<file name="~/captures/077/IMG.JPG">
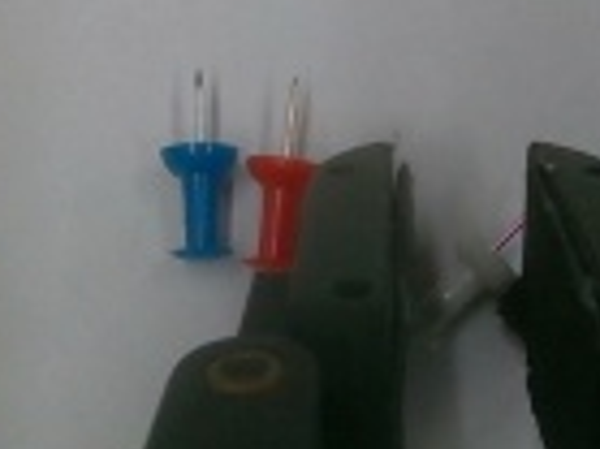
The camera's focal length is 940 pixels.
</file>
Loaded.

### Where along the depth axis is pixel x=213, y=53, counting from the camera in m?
Looks like 0.12 m.

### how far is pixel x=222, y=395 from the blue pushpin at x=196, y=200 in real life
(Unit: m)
My estimate is 0.05 m.

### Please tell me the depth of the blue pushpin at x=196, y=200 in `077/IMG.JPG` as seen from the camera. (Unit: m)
The camera is 0.11 m from the blue pushpin at x=196, y=200 in `077/IMG.JPG`.

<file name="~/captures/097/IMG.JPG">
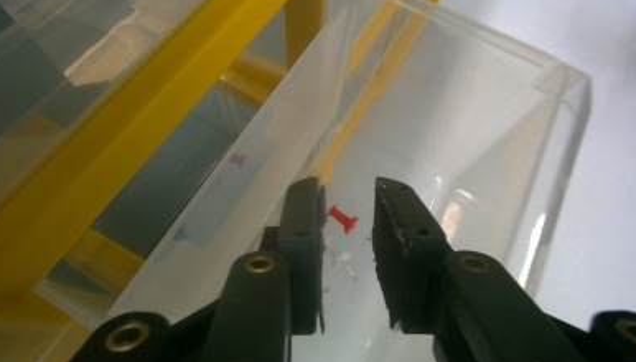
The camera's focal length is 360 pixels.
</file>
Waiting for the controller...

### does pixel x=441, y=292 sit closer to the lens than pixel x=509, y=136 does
Yes

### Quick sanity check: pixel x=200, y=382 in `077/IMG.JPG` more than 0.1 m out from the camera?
No

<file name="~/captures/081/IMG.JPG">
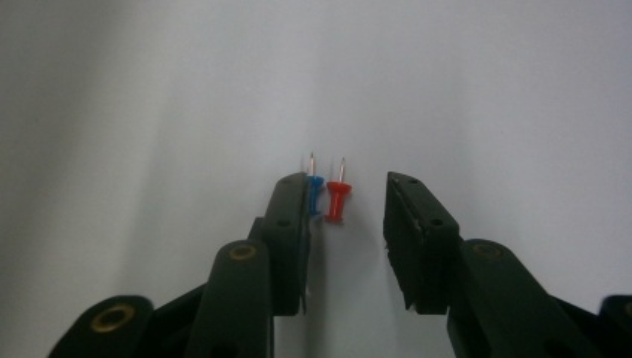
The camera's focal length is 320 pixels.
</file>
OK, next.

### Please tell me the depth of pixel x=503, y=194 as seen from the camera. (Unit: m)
Its depth is about 0.12 m.

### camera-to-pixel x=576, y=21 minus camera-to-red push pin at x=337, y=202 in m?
Pixel x=576, y=21 sits 0.04 m further back.

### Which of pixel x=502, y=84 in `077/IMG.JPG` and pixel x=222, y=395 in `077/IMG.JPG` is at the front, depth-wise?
Pixel x=222, y=395 in `077/IMG.JPG` is nearer the lens.

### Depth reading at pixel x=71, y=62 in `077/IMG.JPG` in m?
0.12 m from the camera.

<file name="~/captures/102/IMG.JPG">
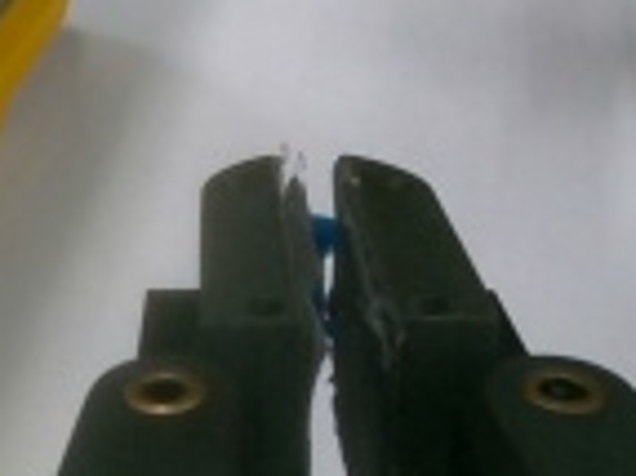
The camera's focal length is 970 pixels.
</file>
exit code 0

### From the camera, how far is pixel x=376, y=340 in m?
Depth: 0.08 m.

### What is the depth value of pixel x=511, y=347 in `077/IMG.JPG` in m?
Approximately 0.11 m.

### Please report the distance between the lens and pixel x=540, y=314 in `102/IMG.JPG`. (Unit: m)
Looks like 0.35 m.

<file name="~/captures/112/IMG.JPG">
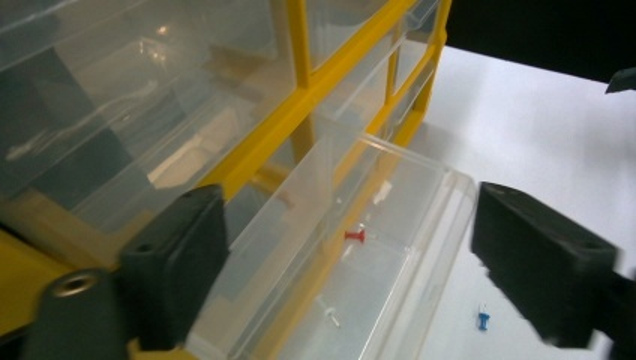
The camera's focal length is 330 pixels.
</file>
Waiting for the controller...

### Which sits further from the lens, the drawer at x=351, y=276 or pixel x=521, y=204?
Looks like the drawer at x=351, y=276.

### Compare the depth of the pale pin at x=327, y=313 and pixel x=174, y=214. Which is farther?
That's the pale pin at x=327, y=313.

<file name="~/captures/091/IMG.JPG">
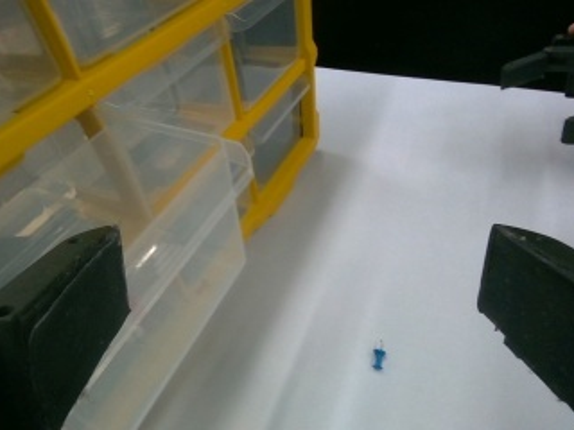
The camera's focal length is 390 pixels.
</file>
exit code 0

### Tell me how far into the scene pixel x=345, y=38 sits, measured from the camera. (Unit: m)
Estimated at 0.70 m.

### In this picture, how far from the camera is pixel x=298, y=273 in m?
About 0.35 m.

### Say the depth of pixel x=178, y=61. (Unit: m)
Pixel x=178, y=61 sits about 0.23 m away.

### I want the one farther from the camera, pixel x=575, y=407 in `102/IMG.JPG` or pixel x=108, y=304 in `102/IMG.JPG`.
My answer is pixel x=108, y=304 in `102/IMG.JPG`.

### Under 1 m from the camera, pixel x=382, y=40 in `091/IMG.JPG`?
Yes

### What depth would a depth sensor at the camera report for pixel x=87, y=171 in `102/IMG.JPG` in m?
Roughly 0.36 m.

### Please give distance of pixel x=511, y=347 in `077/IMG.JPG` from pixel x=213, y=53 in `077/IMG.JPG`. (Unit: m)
Estimated: 0.05 m.

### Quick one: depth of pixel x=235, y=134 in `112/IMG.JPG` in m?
I'd say 0.13 m.

